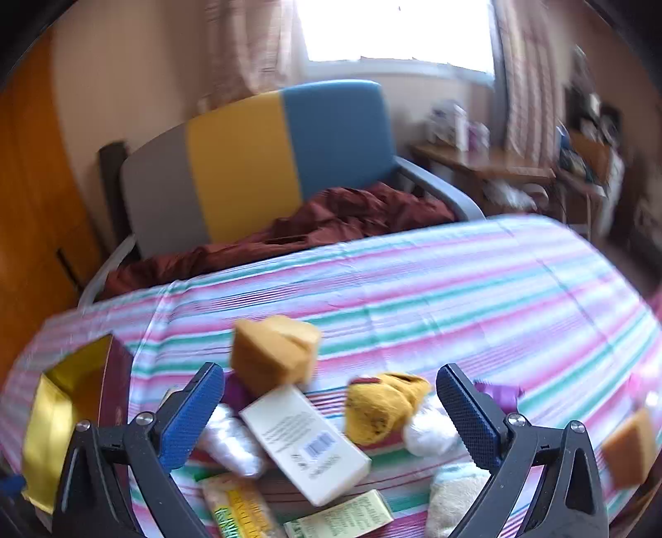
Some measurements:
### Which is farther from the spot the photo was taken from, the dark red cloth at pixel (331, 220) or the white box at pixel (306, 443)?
Probably the dark red cloth.

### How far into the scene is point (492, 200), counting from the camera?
Its depth is about 803 mm.

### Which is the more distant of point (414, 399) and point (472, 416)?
It's point (414, 399).

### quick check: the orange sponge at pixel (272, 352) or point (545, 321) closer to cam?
The orange sponge at pixel (272, 352) is closest.

